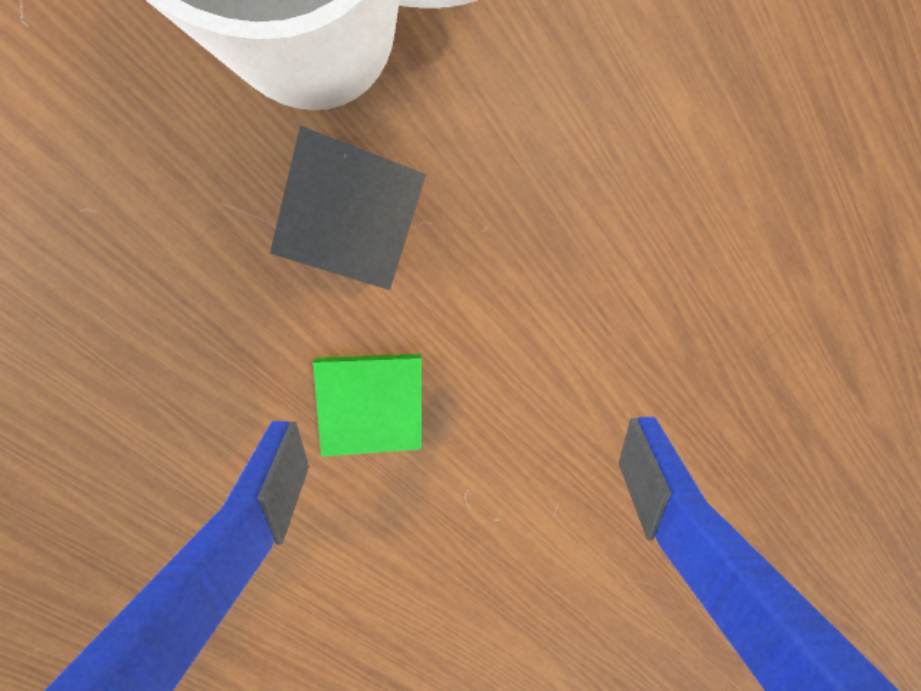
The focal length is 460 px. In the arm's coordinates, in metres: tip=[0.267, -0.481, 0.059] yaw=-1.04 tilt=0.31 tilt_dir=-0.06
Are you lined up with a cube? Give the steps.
Cube: pixel (346, 209)
Where the gripper would land: (426, 336)
Error right in the image: about -0.030 m
Error up in the image: about 0.063 m
Image right, in the arm's axes = (cos(yaw), sin(yaw)) = (cos(-1.04), sin(-1.04)) = (0.506, -0.862)
Image up, in the arm's axes = (-sin(yaw), cos(yaw)) = (0.862, 0.506)
Move = error right * image right + error up * image up = -0.030 * (0.506, -0.862) + 0.063 * (0.862, 0.506) = (0.039, 0.058) m
Target = tip + move = (0.267, -0.481) + (0.039, 0.058) = (0.306, -0.423) m
Length of the move = sqrt(0.039^2 + 0.058^2) = 0.070 m
Lined up (within 0.02 m)? 0.070 >= 0.02, so no
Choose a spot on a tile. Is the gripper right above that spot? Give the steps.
Tile: pixel (369, 403)
Where the gripper would land: (426, 336)
Error right in the image: about -0.030 m
Error up in the image: about -0.030 m
Image right, in the arm's axes = (cos(yaw), sin(yaw)) = (cos(-1.04), sin(-1.04)) = (0.506, -0.862)
Image up, in the arm's axes = (-sin(yaw), cos(yaw)) = (0.862, 0.506)
Move = error right * image right + error up * image up = -0.030 * (0.506, -0.862) + (-0.030) * (0.862, 0.506) = (-0.041, 0.011) m
Target = tip + move = (0.267, -0.481) + (-0.041, 0.011) = (0.226, -0.470) m
Length of the move = sqrt((-0.041)^2 + 0.011^2) = 0.042 m
Lined up (within 0.02 m)? 0.042 >= 0.02, so no
